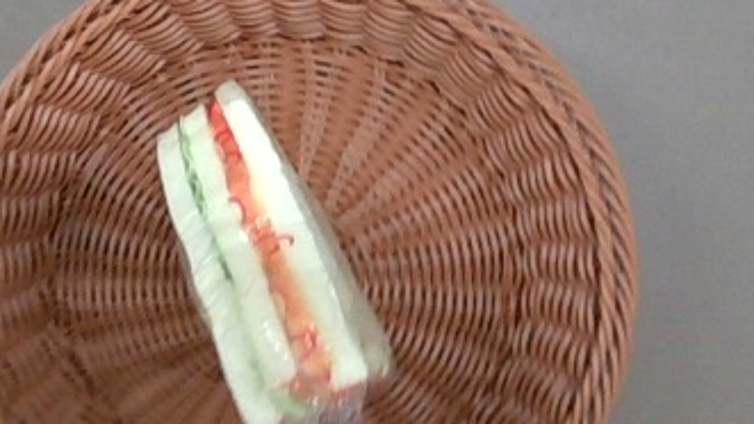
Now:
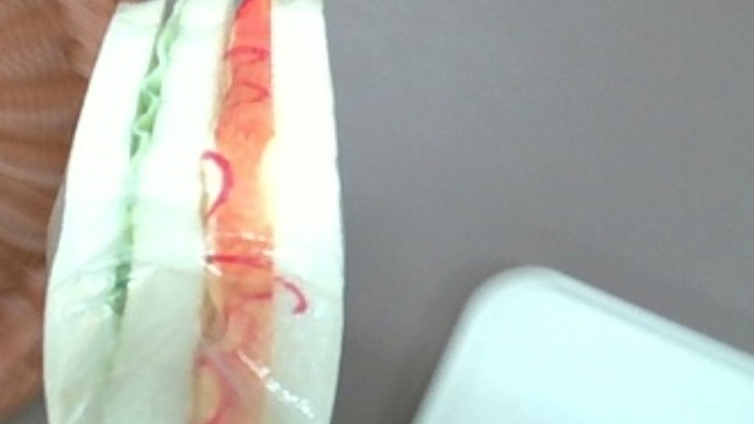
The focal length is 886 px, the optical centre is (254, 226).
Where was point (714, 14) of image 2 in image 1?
out of view
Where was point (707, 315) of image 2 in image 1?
out of view
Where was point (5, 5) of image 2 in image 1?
[427, 147]
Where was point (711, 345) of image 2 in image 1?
out of view
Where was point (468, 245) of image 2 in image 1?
out of view
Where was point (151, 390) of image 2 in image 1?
out of view
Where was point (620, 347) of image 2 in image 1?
out of view
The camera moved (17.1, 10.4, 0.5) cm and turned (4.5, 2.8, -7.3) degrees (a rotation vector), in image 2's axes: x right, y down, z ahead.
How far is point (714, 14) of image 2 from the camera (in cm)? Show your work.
Match in image 1: out of view, so can't triangulate
Estimated depth ≈ 40.6 cm
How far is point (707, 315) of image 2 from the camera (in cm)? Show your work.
Match in image 1: out of view, so can't triangulate
Estimated depth ≈ 41.8 cm
